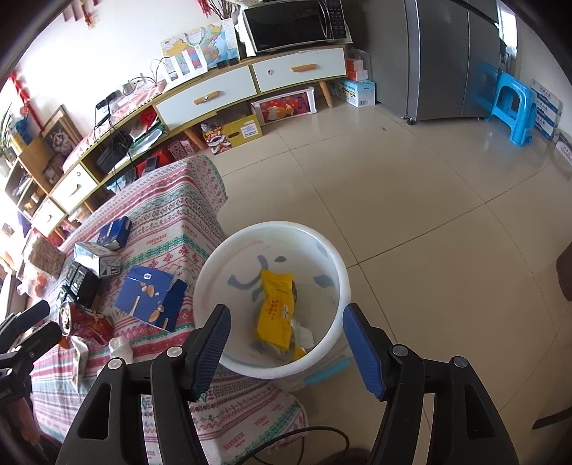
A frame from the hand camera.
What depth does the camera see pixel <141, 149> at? The camera is 83.1 cm from pixel <141, 149>.
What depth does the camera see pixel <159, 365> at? The camera is 6.1 cm from pixel <159, 365>.
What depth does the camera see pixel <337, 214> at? The camera is 65.0 cm from pixel <337, 214>.
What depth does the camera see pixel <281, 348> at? The camera is 31.6 cm from pixel <281, 348>.
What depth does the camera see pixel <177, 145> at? The camera is 100.2 cm from pixel <177, 145>.
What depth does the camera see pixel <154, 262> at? The camera is 28.3 cm from pixel <154, 262>.
